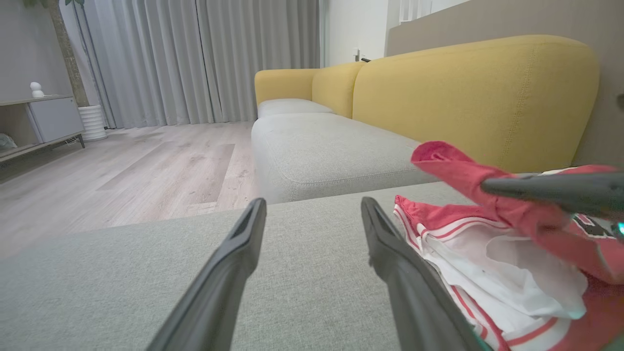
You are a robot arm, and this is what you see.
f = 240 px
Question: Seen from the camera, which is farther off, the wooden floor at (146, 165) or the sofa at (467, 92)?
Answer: The wooden floor

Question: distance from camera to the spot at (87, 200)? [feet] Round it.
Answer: 4 ft

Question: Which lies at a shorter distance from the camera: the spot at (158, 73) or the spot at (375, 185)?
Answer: The spot at (375, 185)

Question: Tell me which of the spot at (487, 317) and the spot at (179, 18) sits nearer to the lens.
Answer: The spot at (487, 317)

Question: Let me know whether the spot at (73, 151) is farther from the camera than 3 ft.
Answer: Yes

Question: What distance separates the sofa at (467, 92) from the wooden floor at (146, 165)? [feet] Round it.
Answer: 6 ft

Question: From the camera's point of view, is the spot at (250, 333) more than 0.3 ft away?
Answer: Yes

